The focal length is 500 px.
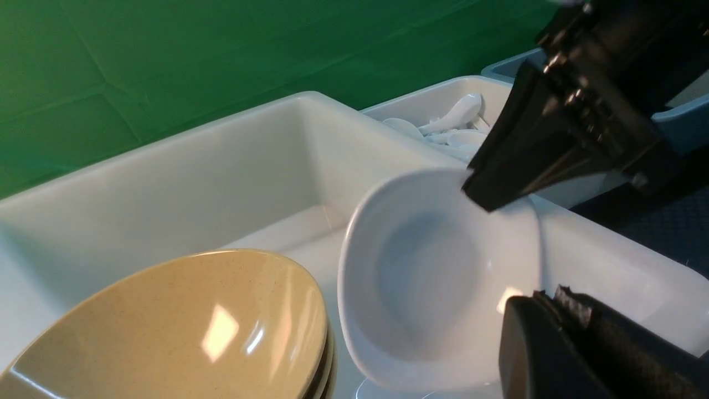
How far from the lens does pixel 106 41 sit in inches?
20.58

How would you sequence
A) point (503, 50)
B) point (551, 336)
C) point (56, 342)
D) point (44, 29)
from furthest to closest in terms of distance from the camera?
point (503, 50) > point (44, 29) > point (56, 342) > point (551, 336)

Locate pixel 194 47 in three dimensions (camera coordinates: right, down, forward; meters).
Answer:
(-0.182, -0.176, 0.561)

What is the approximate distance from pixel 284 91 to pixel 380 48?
14.0 cm

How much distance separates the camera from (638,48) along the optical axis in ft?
0.73

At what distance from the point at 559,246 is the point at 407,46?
17.75 inches

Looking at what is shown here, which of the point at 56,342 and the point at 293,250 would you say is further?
the point at 293,250

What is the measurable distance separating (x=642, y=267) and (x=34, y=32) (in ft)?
1.83

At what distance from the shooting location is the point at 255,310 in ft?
1.27

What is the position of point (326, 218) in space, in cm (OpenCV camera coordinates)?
(-3.8, 1.6, 62.7)

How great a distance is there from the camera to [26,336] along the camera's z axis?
452mm

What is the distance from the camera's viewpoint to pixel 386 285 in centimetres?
30.2

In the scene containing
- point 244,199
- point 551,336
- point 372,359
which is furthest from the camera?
point 244,199

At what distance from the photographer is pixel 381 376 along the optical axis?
0.900 ft

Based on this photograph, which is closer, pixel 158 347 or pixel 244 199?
pixel 158 347

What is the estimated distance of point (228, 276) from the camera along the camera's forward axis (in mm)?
397

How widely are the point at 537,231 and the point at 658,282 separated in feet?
0.24

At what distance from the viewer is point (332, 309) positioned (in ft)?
1.58

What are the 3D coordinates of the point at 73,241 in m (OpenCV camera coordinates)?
(-0.305, 0.039, 0.541)

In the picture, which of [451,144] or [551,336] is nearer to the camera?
[551,336]

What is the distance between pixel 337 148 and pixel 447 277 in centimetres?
26.8

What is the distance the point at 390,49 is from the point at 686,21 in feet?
1.57

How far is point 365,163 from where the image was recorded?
493 millimetres
